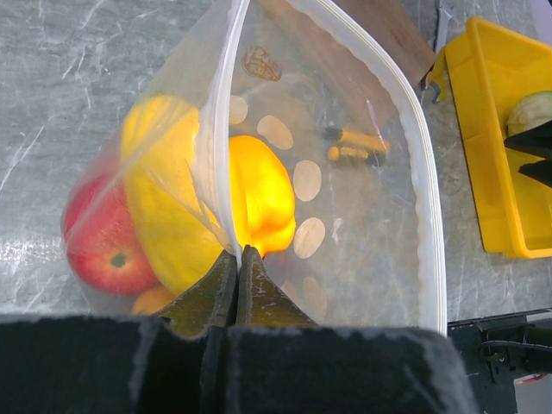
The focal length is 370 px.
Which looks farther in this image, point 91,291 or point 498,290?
point 498,290

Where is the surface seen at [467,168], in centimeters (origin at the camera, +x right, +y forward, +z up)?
(29.9, 59.3, 6.0)

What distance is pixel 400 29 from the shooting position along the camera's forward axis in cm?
56.3

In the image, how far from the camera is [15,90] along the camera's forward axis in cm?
30.2

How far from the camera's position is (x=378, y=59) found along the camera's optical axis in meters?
0.172

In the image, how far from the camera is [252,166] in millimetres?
231

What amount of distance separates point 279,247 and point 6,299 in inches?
8.39

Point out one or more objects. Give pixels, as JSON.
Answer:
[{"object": "zip-top bag", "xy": [361, 198]}]

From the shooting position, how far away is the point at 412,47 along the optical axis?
56.9 cm

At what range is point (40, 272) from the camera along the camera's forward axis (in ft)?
0.936

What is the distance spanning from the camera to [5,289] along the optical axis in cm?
27.2

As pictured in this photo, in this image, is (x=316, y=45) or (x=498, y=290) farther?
(x=498, y=290)

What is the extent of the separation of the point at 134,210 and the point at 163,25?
0.274 meters

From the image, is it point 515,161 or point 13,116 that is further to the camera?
point 515,161

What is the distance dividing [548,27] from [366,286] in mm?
782

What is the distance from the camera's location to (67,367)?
0.030 m

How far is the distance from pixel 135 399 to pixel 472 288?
596mm

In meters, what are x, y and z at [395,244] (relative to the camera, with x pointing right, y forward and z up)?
(0.152, 0.481, -0.048)
